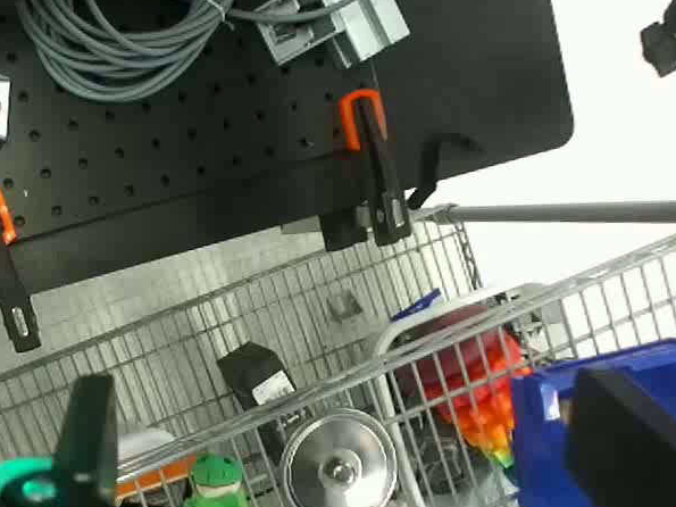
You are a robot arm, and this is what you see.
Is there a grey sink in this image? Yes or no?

no

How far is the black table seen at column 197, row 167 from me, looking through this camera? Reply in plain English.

It's about 58.8 centimetres away.

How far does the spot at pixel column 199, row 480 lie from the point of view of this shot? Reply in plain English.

It's roughly 61.6 centimetres from the lens.

